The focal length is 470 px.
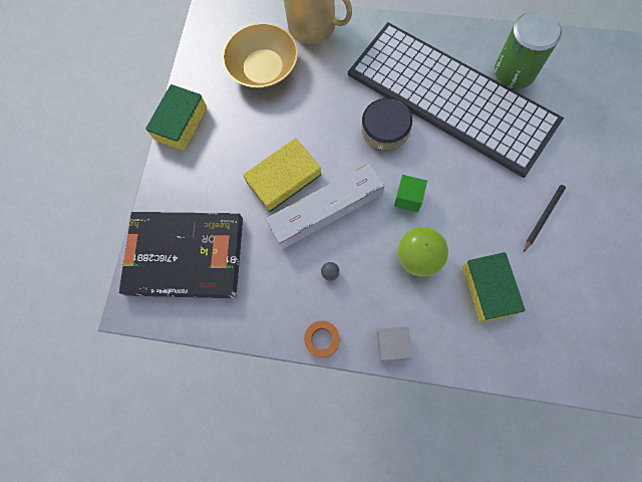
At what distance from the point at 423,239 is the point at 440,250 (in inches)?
1.17

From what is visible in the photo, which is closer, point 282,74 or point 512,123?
point 512,123

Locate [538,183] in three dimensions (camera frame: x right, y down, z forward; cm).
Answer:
(36.1, -9.6, 78.6)

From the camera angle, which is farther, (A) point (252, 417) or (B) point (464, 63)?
(A) point (252, 417)

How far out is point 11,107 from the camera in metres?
1.99

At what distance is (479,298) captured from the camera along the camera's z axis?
0.70m

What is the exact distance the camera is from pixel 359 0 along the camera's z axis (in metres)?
2.05

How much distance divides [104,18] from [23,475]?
1.84 metres

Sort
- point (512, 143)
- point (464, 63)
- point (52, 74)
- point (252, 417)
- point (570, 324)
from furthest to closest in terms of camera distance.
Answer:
1. point (52, 74)
2. point (252, 417)
3. point (464, 63)
4. point (512, 143)
5. point (570, 324)

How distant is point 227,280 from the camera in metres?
0.74

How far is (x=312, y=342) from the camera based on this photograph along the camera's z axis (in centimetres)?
72.7

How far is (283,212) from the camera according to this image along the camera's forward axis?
0.75 m

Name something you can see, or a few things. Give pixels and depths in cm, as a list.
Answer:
- ball [330,271]: 73.1 cm
- keyboard [456,98]: 82.0 cm
- pen [545,216]: 75.9 cm
- sponge [177,116]: 81.2 cm

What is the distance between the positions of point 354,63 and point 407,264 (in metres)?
0.39

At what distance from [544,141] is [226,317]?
1.967ft

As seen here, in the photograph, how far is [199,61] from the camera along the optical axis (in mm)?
888

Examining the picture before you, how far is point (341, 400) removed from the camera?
159.1 cm

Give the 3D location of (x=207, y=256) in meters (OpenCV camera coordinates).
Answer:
(-0.181, 0.025, 0.751)
